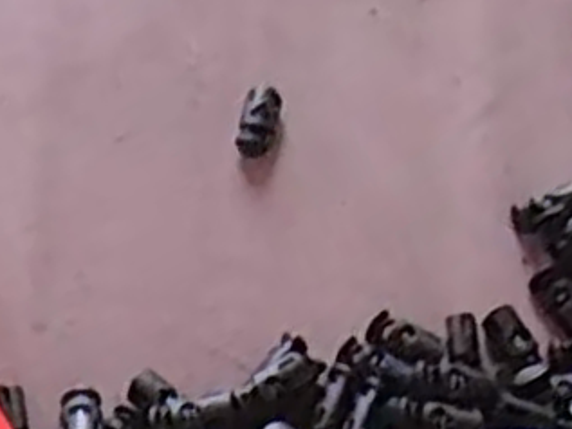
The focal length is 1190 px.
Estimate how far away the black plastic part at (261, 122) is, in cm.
45.6
